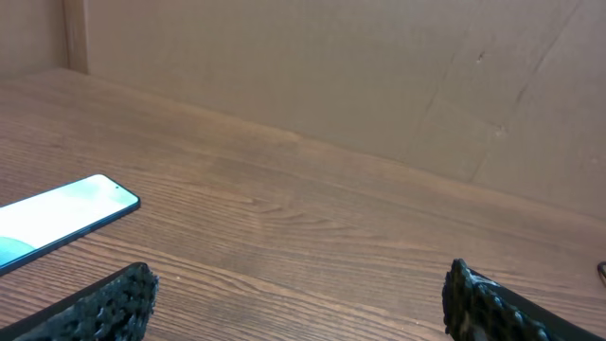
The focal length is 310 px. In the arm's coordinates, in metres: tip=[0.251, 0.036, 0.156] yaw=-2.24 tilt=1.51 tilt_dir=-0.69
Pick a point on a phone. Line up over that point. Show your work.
Phone: at (53, 217)
Going straight down, the gripper lands: below the image
Gap right in the image ≈ -0.203 m
Gap up in the image ≈ 0.165 m
Image right, in the arm's axes = (cos(yaw), sin(yaw)) = (cos(-2.24), sin(-2.24)) = (-0.620, -0.784)
Image up, in the arm's axes = (-sin(yaw), cos(yaw)) = (0.784, -0.620)
Move = gap right · image right + gap up · image up = -0.203 · (-0.620, -0.784) + 0.165 · (0.784, -0.620) = (0.255, 0.057) m
Target = tip + move = (0.251, 0.036) + (0.255, 0.057) = (0.506, 0.093) m
Length of the move = √(0.255² + 0.057²) = 0.261 m
Already lined up (within 0.02 m)? 0.261 ≥ 0.02, so no
